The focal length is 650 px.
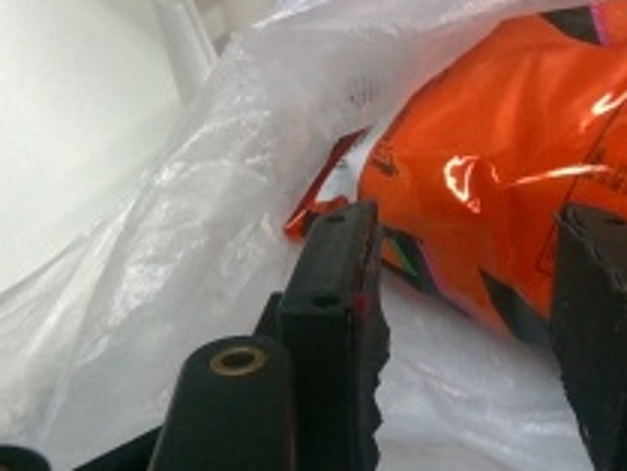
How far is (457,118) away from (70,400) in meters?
0.126

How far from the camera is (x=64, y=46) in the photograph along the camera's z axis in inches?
10.21

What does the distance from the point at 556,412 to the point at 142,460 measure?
0.121 m

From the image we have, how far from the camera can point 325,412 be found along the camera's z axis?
79mm

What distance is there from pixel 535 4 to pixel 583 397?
4.14 inches

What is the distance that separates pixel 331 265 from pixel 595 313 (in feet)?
0.117

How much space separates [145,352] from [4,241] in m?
0.066

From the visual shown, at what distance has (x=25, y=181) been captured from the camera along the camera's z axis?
22.7 centimetres

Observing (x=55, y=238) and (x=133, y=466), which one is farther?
(x=55, y=238)

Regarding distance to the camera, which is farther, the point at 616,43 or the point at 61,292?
the point at 61,292

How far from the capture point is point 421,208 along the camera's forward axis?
14.9cm

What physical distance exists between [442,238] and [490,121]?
1.14 inches

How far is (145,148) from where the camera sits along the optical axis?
0.228 metres

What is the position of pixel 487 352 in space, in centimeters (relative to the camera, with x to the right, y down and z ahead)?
(4.7, 3.1, 17.0)

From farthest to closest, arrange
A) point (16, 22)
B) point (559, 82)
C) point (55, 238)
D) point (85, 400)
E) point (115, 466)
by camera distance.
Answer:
point (16, 22) > point (55, 238) > point (85, 400) > point (559, 82) > point (115, 466)

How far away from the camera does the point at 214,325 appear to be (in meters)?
0.184

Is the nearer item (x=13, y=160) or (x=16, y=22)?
(x=13, y=160)

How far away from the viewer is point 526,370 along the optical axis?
0.166m

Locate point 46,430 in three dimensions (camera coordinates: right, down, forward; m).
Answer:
(-0.069, 0.051, 0.182)

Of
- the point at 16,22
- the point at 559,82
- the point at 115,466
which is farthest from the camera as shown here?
the point at 16,22

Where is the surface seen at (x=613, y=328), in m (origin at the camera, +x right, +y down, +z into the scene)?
(0.037, 0.012, 0.076)

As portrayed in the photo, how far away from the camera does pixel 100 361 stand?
7.30 inches

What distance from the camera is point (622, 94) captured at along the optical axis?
13.6cm
